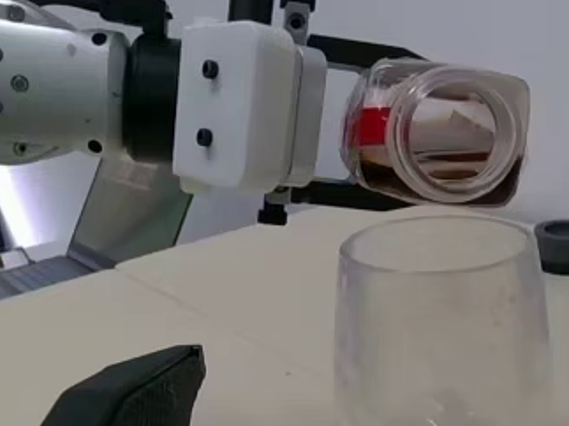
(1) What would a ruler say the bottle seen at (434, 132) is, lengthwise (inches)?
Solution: Somewhere around 2.3 in.
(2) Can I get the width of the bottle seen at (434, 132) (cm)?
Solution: My estimate is 4.1 cm.
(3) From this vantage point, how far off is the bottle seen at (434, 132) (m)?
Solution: I'd say 0.205 m.
